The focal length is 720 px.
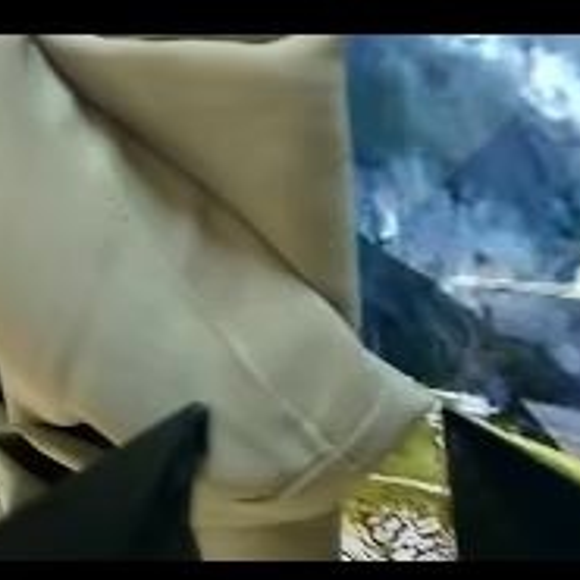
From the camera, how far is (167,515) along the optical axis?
5.31 inches

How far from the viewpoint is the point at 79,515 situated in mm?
106

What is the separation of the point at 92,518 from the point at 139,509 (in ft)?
0.042

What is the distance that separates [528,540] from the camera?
11.5 cm

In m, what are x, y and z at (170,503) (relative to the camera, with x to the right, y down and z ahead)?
(-0.023, 0.041, 0.136)

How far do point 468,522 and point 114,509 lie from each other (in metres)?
0.071

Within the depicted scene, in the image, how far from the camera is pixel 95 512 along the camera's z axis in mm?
108

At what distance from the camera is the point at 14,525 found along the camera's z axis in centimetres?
10.3

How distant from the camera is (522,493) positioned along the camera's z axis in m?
0.120

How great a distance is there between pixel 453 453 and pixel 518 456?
0.057 ft

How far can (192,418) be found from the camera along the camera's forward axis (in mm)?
153

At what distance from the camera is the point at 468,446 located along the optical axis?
14.2cm

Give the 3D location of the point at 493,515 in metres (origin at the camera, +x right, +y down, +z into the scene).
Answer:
(0.036, 0.040, 0.128)

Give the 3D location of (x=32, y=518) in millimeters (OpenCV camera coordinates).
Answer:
(-39, 35, 105)

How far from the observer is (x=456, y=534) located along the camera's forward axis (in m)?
0.150
